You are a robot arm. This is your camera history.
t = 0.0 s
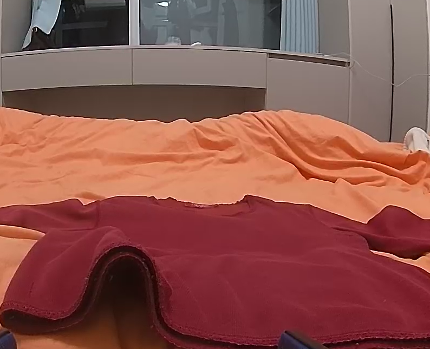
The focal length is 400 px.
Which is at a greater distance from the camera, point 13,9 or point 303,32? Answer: Point 303,32
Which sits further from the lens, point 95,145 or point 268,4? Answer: Point 268,4
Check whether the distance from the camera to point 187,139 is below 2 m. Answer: Yes
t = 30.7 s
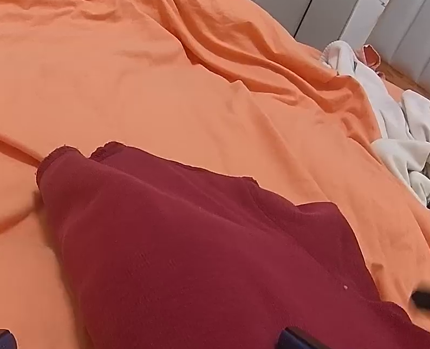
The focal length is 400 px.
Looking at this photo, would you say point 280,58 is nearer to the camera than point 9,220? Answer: No
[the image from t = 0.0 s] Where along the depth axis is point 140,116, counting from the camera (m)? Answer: 2.09 m
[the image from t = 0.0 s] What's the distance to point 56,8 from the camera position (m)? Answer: 2.09 m
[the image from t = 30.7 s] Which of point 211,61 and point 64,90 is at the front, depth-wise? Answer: Point 64,90
